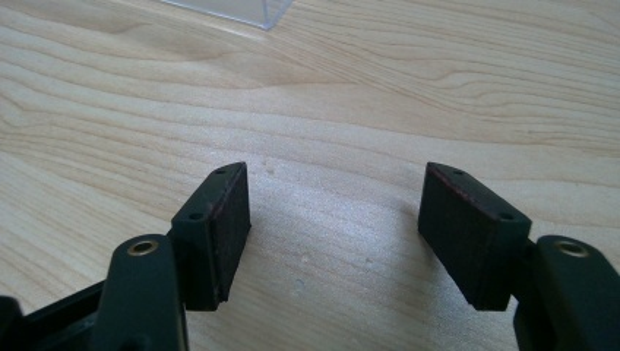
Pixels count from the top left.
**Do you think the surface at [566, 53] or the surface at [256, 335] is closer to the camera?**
the surface at [256, 335]

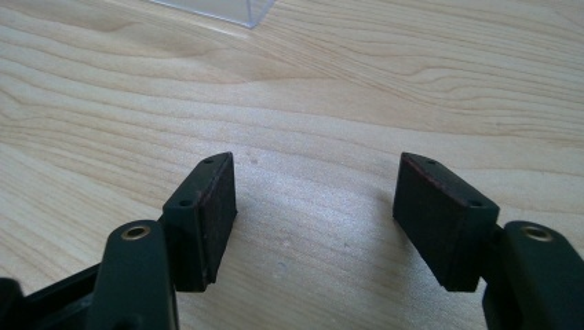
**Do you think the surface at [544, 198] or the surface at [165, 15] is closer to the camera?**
the surface at [544, 198]

